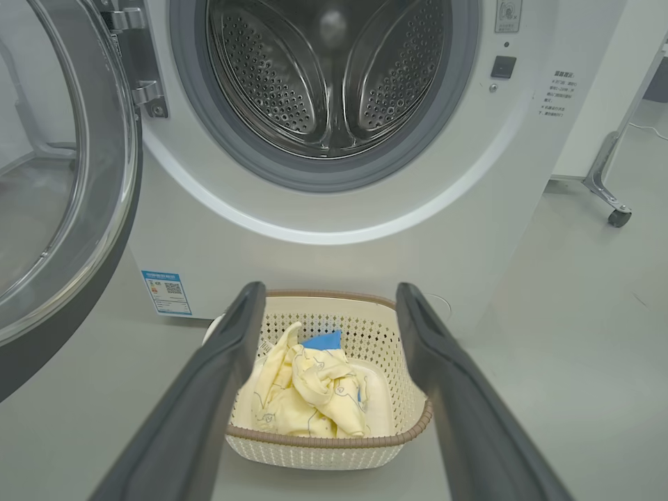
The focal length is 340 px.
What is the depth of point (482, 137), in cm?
40.1
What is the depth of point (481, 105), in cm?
38.1
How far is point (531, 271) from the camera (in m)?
0.815
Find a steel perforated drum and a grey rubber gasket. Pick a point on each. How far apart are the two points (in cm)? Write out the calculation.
Steel perforated drum: at (333, 76), depth ≈ 40.3 cm
Grey rubber gasket: at (330, 177), depth ≈ 45.4 cm
Difference across the image ≈ 11.0 cm
Depth difference = 45.4 − 40.3 = 5.1 cm
Straight-line distance = √(difference across the image² + depth difference²) = √(11.0² + 5.1²) = 12.1 cm
